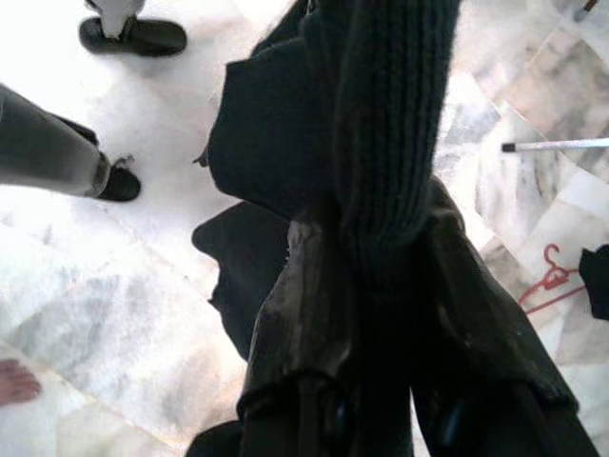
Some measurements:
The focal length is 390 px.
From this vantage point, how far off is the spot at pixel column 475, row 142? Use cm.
96.6
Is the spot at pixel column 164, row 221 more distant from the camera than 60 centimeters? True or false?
true
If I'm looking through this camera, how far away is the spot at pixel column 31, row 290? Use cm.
71.1
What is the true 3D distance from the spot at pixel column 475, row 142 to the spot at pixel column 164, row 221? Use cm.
77.0
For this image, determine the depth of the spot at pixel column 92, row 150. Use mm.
408
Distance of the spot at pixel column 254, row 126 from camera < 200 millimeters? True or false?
true
